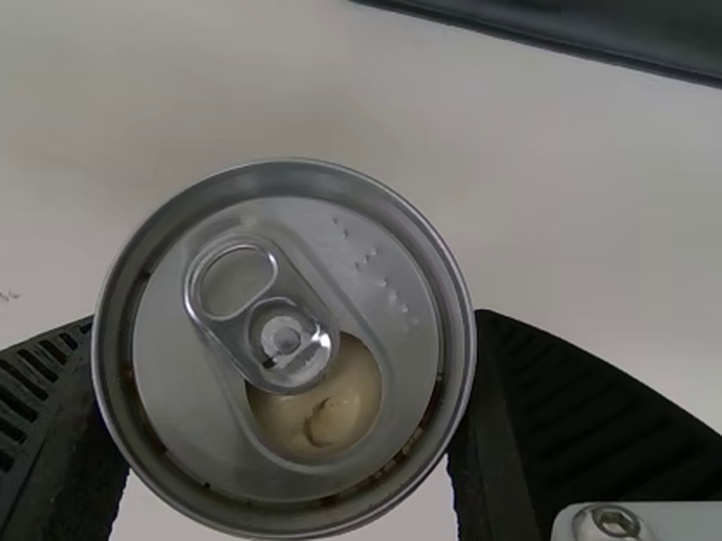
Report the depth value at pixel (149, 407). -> 9.5 centimeters
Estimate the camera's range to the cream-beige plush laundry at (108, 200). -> I can't spot any cream-beige plush laundry.
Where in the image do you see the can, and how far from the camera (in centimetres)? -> (282, 348), 9.5 centimeters
